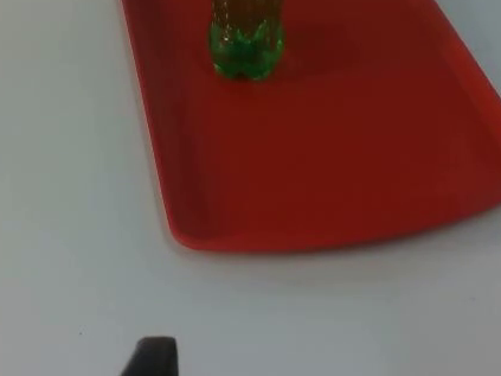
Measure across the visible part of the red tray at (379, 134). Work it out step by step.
Physical size ≈ 25.7 cm
Edge pixels: (146, 110), (464, 44)
Size in the image = √((464 − 146)² + (110 − 44)²) = 325 px
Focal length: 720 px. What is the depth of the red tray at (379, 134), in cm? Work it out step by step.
Depth = focal length × physical size / size in the image = 720 × 25.7 / 325 = 56.9 cm
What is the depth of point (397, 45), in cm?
59.4
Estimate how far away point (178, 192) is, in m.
0.499
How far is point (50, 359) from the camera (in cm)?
43.2
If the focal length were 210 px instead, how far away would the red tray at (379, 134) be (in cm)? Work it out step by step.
Depth = focal length × physical size / size in the image = 210 × 25.7 / 325 = 16.6 cm
